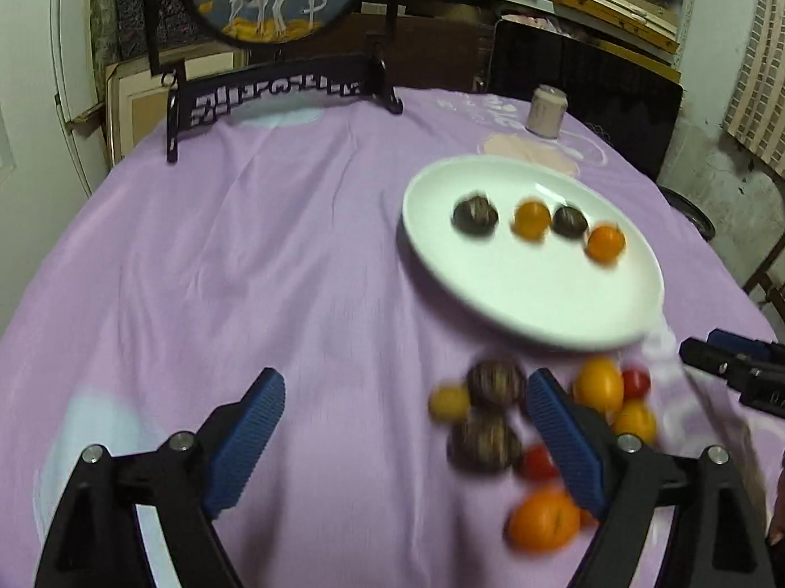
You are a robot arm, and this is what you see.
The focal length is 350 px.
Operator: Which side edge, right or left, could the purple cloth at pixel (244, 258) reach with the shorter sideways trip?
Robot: left
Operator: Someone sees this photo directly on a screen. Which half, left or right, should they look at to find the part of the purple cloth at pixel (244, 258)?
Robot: left
